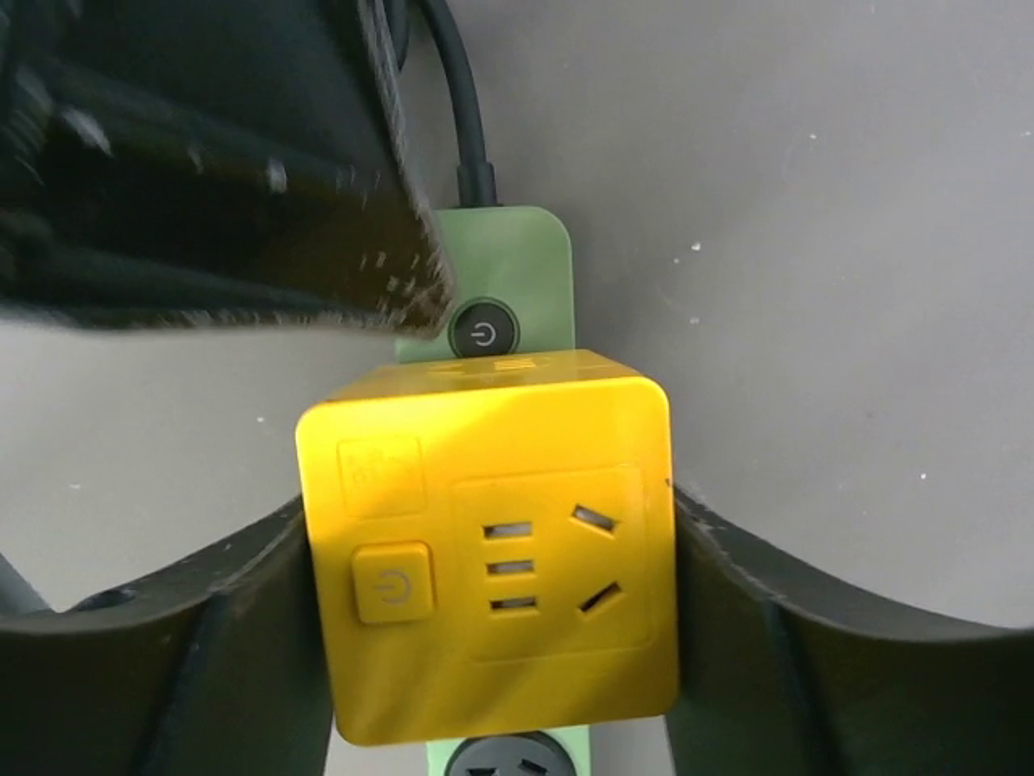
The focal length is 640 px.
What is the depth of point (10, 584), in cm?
19.7
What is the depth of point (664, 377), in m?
0.190
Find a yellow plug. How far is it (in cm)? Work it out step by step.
Location: (490, 513)
Endpoints: (314, 561), (673, 530)
Apparent size = √((673 − 314)² + (561 − 530)²) = 360 px
True size ≈ 5.7 cm
Distance = focal length × true size ÷ apparent size = 640 × 5.7 ÷ 360 = 10.1 cm
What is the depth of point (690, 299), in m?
0.187
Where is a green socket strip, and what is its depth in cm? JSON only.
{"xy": [508, 251], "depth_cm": 15.7}
